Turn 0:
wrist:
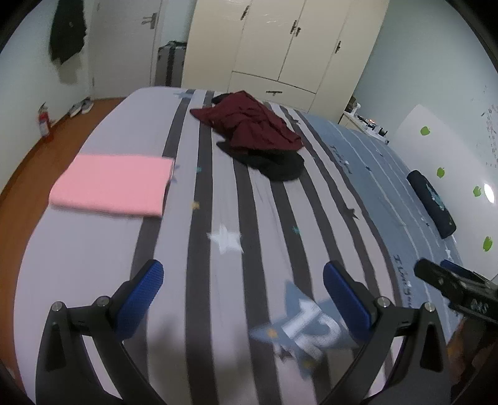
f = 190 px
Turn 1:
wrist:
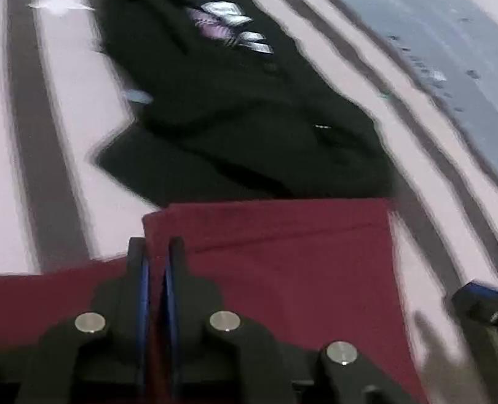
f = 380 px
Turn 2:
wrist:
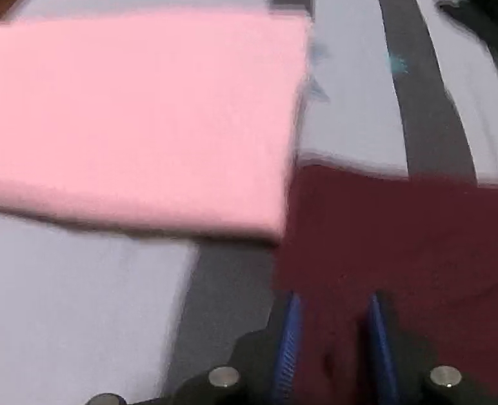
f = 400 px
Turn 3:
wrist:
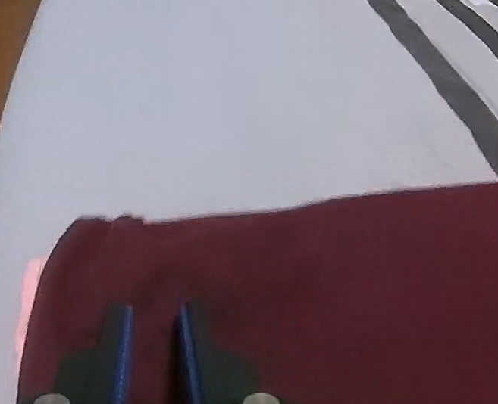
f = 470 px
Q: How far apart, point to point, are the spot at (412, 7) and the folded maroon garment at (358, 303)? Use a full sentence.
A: The actual distance between the spot at (412, 7) and the folded maroon garment at (358, 303) is close to 0.382 meters.
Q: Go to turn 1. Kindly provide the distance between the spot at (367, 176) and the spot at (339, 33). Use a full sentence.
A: The Euclidean distance from the spot at (367, 176) to the spot at (339, 33) measures 0.313 meters.
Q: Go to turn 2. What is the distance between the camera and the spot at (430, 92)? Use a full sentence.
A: The range from the camera to the spot at (430, 92) is 0.247 meters.
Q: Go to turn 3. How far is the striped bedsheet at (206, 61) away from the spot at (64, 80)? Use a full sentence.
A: From the striped bedsheet at (206, 61) to the spot at (64, 80) it is 0.095 meters.
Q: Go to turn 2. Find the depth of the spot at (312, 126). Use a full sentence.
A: The distance between the lens and the spot at (312, 126) is 0.227 meters.
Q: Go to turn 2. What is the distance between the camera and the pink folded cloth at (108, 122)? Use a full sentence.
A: The camera sees the pink folded cloth at (108, 122) at a depth of 0.206 meters.
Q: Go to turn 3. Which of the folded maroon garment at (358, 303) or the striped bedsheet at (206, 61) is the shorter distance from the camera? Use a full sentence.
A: From the camera's viewpoint, the closer of the folded maroon garment at (358, 303) and the striped bedsheet at (206, 61) is the folded maroon garment.
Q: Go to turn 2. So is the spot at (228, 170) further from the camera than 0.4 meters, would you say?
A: No.
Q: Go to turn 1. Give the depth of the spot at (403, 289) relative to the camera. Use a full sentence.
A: The picture puts the spot at (403, 289) at a depth of 0.288 meters.
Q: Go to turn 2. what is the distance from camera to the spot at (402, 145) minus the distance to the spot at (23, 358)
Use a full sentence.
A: How much farther the spot at (402, 145) is than the spot at (23, 358) from the camera: 0.060 meters.
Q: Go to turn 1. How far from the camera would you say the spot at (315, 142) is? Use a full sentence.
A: Looking through the camera, the spot at (315, 142) is about 0.298 meters away.
